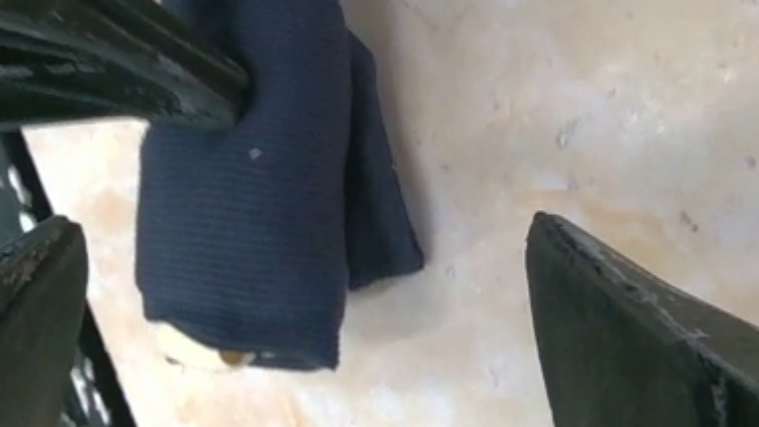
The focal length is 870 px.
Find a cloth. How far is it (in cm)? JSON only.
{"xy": [275, 227], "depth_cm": 20.2}
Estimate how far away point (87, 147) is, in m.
0.30
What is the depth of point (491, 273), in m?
0.21
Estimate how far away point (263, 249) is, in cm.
20.1
